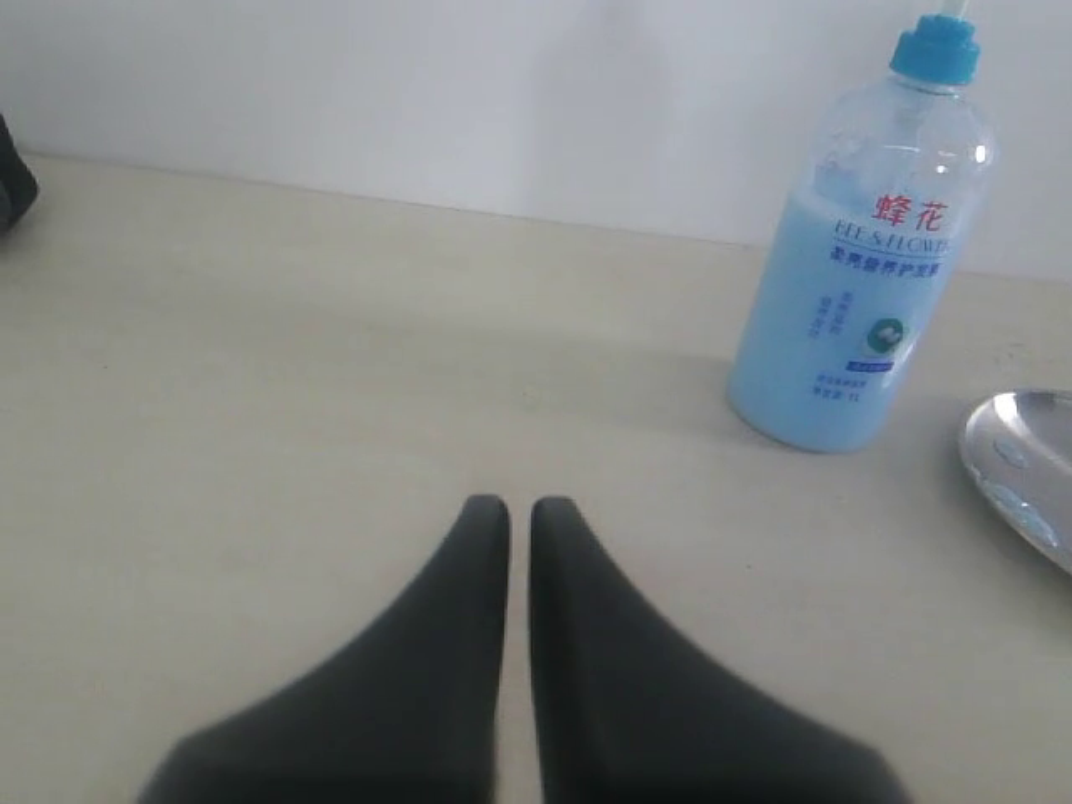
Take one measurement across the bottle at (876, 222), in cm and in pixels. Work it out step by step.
True span ≈ 8.2 cm
Edges: (794, 188), (956, 255)
Span in pixels = sqrt((956 - 794)^2 + (255 - 188)^2) = 175 px
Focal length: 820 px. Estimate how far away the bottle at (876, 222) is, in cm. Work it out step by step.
Distance from the camera = focal length * true span / span in pixels = 820 * 8.2 / 175 = 38.4 cm
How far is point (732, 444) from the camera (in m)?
0.46
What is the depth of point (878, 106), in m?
0.38
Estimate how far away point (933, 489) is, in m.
0.44
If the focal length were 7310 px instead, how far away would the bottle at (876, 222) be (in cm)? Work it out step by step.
Distance from the camera = focal length * true span / span in pixels = 7310 * 8.2 / 175 = 342.5 cm
